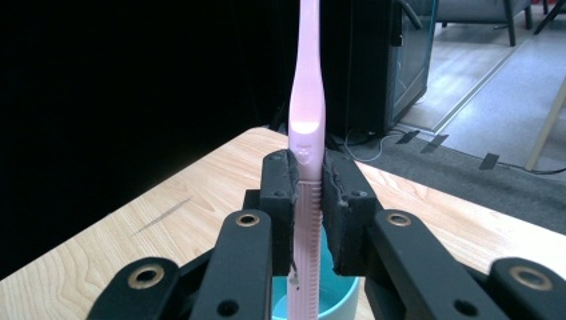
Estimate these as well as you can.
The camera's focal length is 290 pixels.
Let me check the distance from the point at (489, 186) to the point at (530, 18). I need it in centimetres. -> 283.4 cm
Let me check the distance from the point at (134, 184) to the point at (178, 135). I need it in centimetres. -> 20.9 cm
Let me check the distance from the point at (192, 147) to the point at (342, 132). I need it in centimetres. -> 76.7 cm
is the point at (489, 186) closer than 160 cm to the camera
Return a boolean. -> true
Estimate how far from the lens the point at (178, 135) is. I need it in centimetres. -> 97.6 cm
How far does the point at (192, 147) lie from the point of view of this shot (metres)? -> 1.034 m
